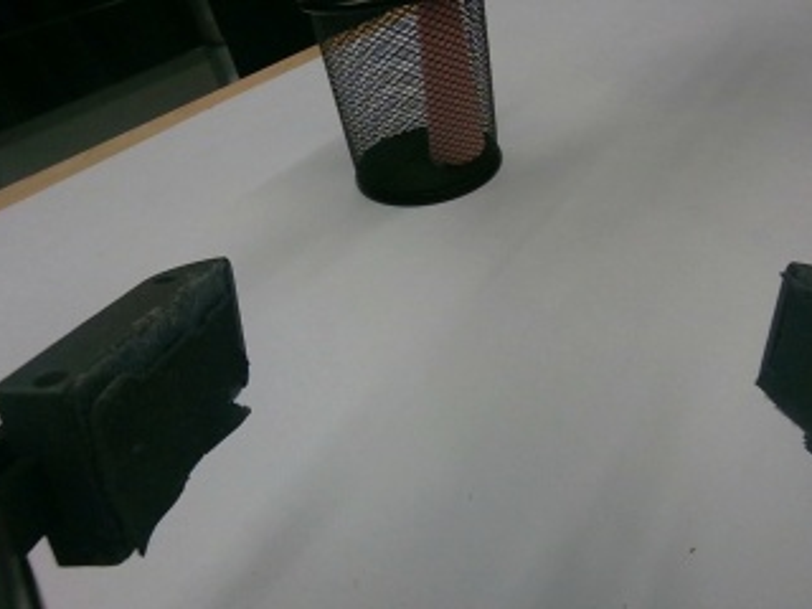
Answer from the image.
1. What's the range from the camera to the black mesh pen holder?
about 9.9 inches
